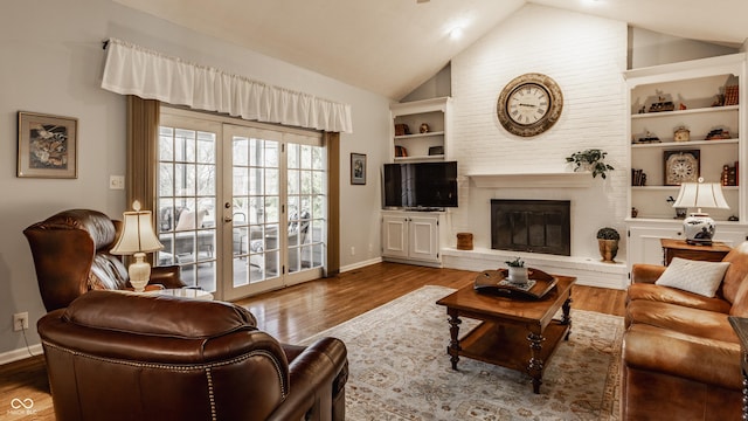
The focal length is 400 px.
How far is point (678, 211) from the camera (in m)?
4.926
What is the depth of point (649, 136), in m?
5.051
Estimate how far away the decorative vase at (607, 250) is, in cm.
518.0
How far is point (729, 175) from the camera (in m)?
4.598
